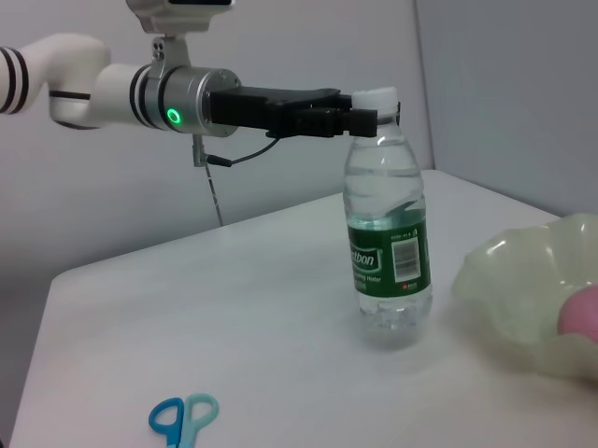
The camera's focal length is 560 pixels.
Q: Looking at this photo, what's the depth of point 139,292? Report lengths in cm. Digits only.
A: 68.3
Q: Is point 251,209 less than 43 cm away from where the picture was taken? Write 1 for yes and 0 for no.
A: 0
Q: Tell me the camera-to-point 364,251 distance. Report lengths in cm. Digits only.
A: 43.9
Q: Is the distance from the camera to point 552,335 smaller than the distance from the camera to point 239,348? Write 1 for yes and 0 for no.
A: 1
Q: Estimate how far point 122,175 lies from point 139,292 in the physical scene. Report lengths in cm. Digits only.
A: 20.2
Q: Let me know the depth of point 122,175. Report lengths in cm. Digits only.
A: 80.4
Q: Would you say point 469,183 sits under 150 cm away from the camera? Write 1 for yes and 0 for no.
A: 1
